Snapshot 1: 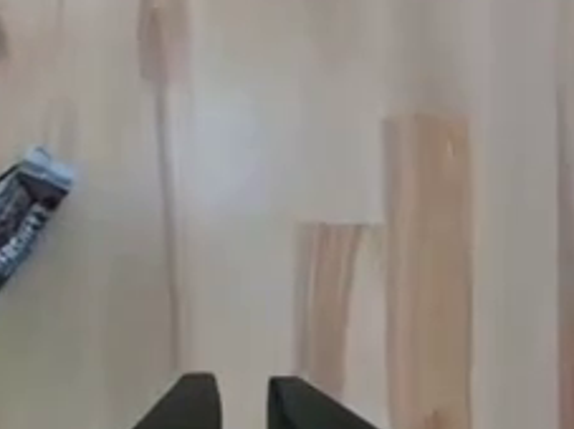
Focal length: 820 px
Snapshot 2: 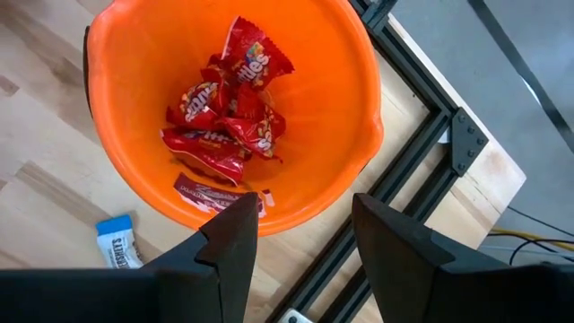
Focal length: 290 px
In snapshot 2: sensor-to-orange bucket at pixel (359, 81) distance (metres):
0.193
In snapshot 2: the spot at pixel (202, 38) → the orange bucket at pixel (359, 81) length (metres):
0.125
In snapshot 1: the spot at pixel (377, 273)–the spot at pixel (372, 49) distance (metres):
0.102
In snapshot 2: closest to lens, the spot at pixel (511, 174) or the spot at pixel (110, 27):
spot at pixel (110, 27)
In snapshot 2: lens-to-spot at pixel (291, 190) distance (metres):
0.212
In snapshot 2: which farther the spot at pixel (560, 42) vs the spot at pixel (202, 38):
spot at pixel (560, 42)
